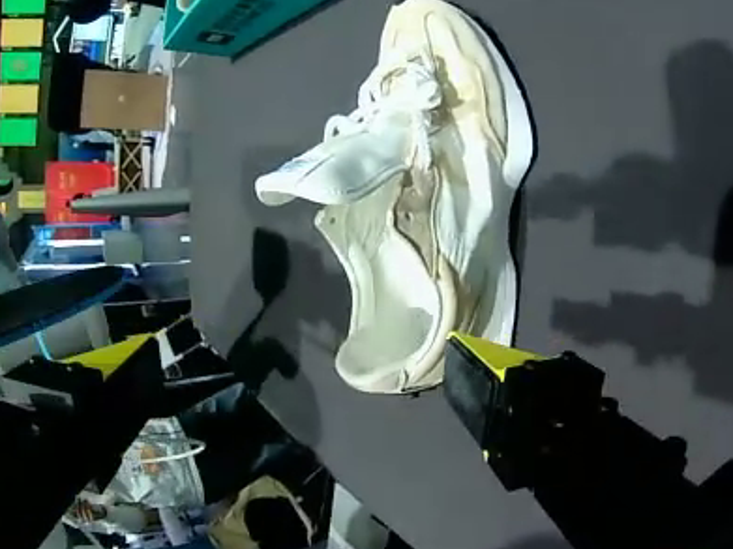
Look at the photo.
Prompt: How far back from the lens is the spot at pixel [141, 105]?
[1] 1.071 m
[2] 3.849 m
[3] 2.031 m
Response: [2] 3.849 m

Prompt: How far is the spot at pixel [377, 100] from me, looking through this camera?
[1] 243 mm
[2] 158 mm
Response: [1] 243 mm

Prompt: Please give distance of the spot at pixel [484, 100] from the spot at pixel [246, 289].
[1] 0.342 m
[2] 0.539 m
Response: [2] 0.539 m

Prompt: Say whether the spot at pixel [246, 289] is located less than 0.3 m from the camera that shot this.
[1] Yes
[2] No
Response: [2] No

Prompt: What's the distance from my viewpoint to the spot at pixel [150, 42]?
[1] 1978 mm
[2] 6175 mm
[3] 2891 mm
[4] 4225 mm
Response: [4] 4225 mm

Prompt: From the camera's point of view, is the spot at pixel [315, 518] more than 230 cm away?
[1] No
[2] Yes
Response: [1] No

